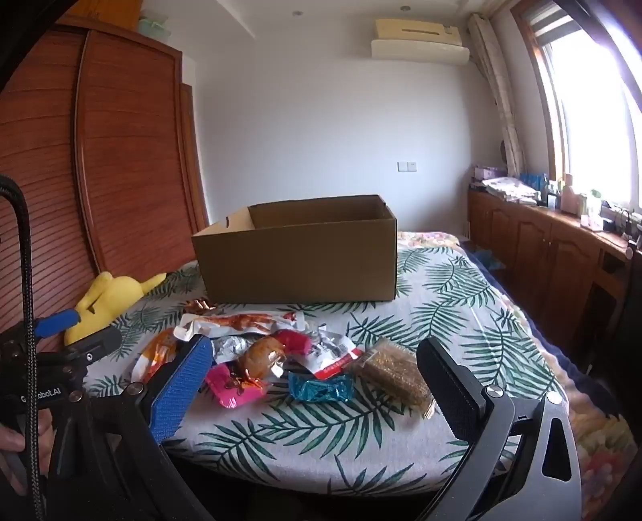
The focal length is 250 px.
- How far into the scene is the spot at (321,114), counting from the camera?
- Roughly 72.7 in.
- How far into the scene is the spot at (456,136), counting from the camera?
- Roughly 67.5 in.
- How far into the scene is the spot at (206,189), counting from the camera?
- Roughly 89.0 in.
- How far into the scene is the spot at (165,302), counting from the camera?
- Roughly 16.4 in.
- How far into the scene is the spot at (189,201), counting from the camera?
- Roughly 49.9 in.
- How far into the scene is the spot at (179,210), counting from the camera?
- Roughly 47.3 in.
